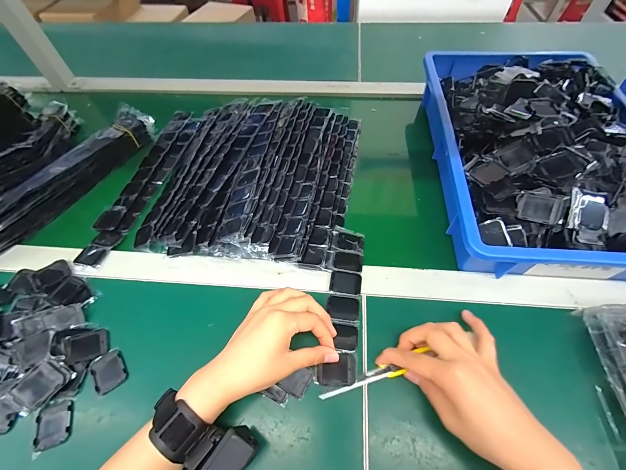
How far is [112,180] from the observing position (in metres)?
0.494

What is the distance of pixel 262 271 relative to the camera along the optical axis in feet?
1.264

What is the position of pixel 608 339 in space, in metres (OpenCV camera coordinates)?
(0.299, 0.106, 0.298)

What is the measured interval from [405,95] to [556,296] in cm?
45.7

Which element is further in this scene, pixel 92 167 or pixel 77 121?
pixel 77 121

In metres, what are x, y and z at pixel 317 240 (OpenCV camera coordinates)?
(0.006, 0.007, 0.404)

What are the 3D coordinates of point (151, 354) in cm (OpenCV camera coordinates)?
(-18.4, 13.6, 33.5)

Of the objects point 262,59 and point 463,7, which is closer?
point 262,59

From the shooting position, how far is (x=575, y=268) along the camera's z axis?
0.350 m

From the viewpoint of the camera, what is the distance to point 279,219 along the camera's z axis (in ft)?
1.365

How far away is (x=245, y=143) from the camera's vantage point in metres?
0.515

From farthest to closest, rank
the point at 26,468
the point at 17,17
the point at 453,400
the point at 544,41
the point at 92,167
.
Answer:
the point at 544,41
the point at 17,17
the point at 92,167
the point at 26,468
the point at 453,400

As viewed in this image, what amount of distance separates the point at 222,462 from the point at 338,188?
35.8 cm

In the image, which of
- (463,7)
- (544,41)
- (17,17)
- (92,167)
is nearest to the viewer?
(92,167)

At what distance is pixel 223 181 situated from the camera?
1.532 feet

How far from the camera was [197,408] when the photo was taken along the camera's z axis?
255 millimetres

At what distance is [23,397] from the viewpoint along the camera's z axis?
0.303 meters

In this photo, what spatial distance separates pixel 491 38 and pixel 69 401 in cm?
105.9

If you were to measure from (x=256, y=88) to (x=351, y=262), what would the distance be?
0.465 metres

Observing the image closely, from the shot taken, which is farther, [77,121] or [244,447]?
[77,121]

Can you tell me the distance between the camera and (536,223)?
33.3 cm

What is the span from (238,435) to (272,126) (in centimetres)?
45.8

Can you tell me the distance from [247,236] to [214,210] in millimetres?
89
